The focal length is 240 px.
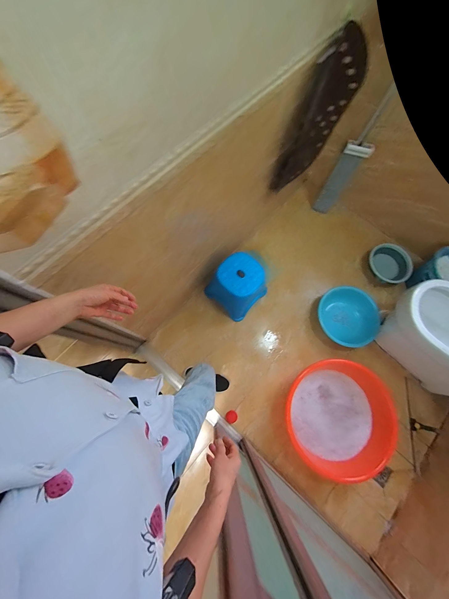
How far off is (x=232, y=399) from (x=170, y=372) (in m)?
0.372

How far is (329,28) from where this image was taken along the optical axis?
0.715 meters

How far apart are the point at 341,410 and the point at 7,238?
149.1cm

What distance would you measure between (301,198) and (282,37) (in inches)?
45.93

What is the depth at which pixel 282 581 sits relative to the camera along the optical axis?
0.556 m

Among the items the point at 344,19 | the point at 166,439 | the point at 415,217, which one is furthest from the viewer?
the point at 415,217

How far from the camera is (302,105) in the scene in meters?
0.970

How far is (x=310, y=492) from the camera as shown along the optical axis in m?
1.241

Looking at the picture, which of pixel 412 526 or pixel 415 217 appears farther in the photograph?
pixel 415 217

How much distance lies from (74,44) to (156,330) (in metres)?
1.231

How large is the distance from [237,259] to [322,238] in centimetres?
76.8

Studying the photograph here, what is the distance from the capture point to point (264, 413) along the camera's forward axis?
1295 mm

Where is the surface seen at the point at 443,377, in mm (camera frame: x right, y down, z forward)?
(1170, 415, 1268)

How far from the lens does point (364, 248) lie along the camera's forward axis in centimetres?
163.3

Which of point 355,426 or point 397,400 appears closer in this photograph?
point 355,426

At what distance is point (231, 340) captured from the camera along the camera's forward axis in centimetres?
138.9

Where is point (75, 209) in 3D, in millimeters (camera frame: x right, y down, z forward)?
(-287, -173, 458)

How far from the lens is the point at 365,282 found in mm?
1587

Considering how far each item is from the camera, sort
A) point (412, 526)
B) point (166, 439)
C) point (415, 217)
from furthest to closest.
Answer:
point (415, 217) → point (412, 526) → point (166, 439)

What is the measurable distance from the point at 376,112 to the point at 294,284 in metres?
0.956

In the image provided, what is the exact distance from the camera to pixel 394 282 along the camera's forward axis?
150.6 cm

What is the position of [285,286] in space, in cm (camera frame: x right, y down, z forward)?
(39.2, -8.7, 153.8)

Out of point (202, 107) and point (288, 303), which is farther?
point (288, 303)
